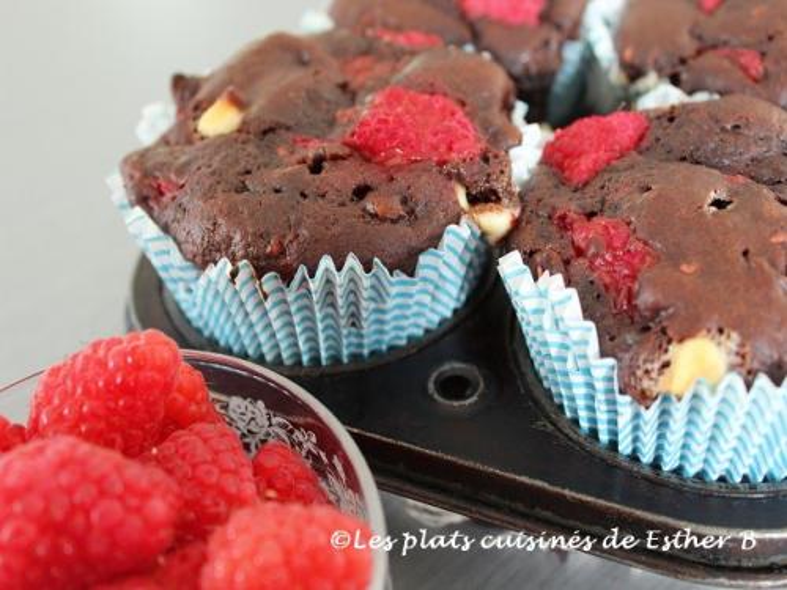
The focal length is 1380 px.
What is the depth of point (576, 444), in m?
0.242
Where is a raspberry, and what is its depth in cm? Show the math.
Pixel: (109, 392)
Endpoints: (29, 427), (180, 362)
Size in the image = √((180 − 29)² + (427 − 362)²) = 164 px
Real size ≈ 2.5 cm
Distance = focal length × real size ÷ size in the image = 1380 × 2.5 ÷ 164 = 21.0 cm
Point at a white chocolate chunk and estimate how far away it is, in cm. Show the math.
Pixel: (693, 365)
Endpoints: (658, 386), (721, 348)
Size in the image = √((721 − 658)² + (386 − 348)²) = 74 px
Real size ≈ 1.2 cm
Distance = focal length × real size ÷ size in the image = 1380 × 1.2 ÷ 74 = 22.4 cm
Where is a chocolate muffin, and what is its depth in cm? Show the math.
Pixel: (329, 154)
Endpoints: (125, 180), (518, 132)
Size in the image = √((518 − 125)² + (180 − 132)²) = 396 px
Real size ≈ 7.3 cm
Distance = focal length × real size ÷ size in the image = 1380 × 7.3 ÷ 396 = 25.4 cm
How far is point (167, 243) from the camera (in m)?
0.253
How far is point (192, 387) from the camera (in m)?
0.217
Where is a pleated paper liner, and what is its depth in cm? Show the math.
Pixel: (321, 295)
Endpoints: (167, 288), (479, 276)
Size in the image = √((479 − 167)² + (288 − 276)²) = 312 px
Real size ≈ 5.7 cm
Distance = focal length × real size ÷ size in the image = 1380 × 5.7 ÷ 312 = 25.2 cm
